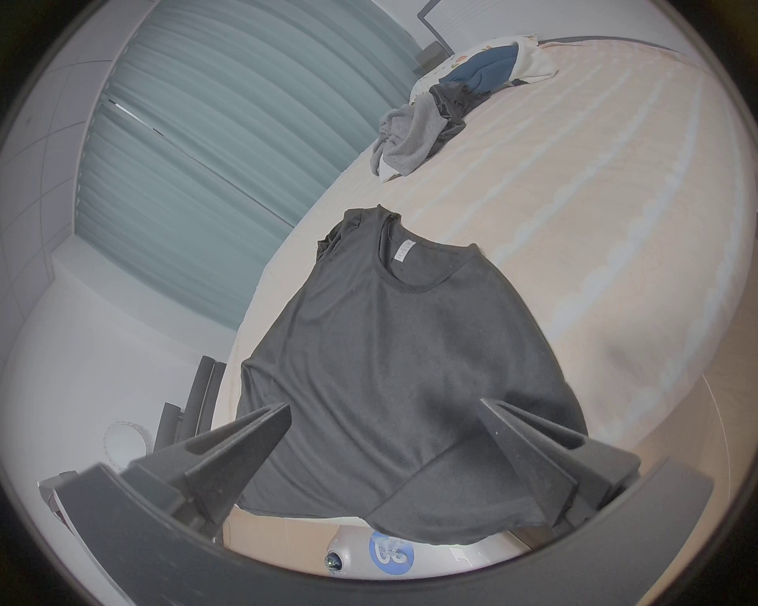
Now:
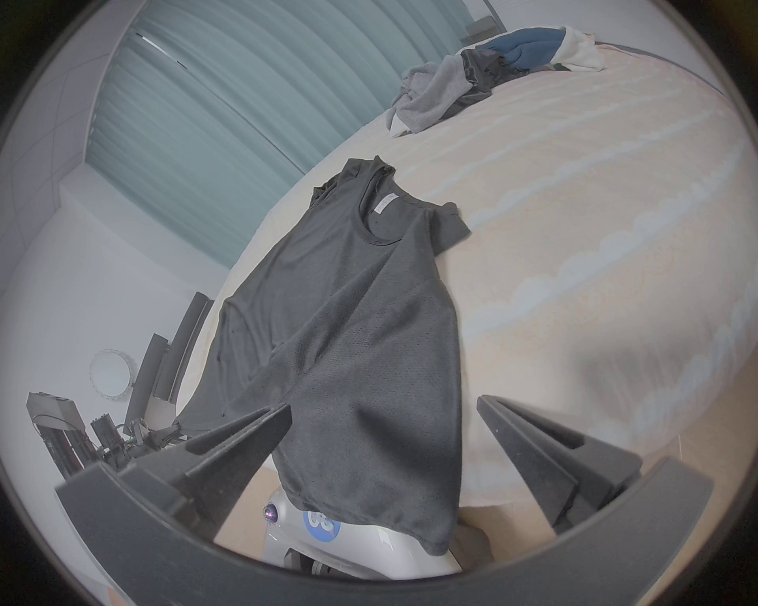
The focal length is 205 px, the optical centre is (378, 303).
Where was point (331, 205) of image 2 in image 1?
[340, 257]
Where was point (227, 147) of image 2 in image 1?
[214, 210]
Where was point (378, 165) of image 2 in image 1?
[384, 214]
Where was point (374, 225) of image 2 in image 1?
[400, 273]
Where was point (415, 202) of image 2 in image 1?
[435, 246]
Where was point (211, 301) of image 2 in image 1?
[221, 363]
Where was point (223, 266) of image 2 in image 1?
[227, 327]
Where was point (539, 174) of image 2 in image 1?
[540, 203]
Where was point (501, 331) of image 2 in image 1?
[551, 347]
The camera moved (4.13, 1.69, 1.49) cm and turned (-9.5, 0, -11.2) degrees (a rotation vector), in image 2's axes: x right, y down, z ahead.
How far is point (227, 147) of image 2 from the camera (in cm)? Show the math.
Same point in image 1: (214, 210)
Lens distortion: too large to triangulate
Depth by eye ≈ 116.6 cm
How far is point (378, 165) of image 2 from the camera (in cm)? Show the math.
Same point in image 1: (384, 214)
Lens distortion: too large to triangulate
Depth by eye ≈ 28.1 cm
